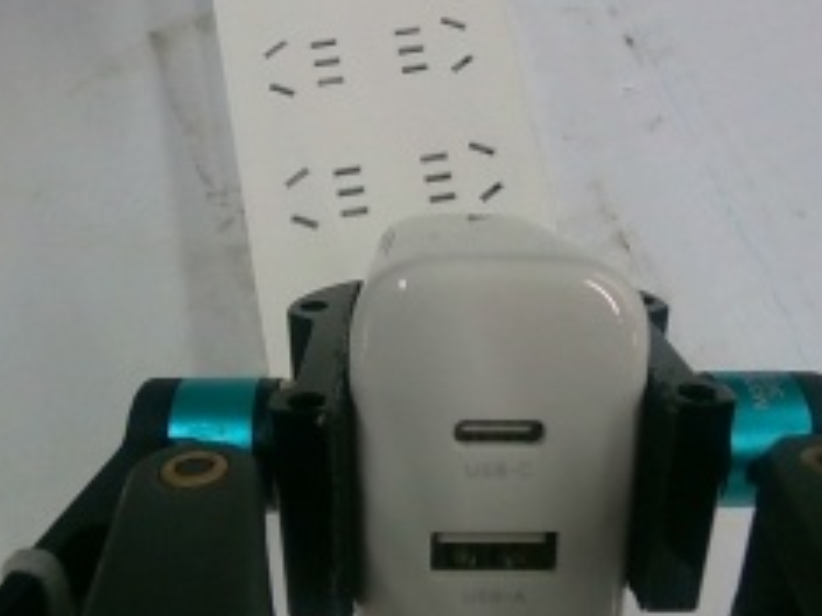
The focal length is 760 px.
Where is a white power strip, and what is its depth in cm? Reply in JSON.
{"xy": [369, 54], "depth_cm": 22.5}
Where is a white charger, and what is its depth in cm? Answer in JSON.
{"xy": [498, 323], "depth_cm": 8.5}
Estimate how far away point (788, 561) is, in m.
0.067
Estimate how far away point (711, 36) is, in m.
0.265
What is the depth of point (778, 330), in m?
0.242
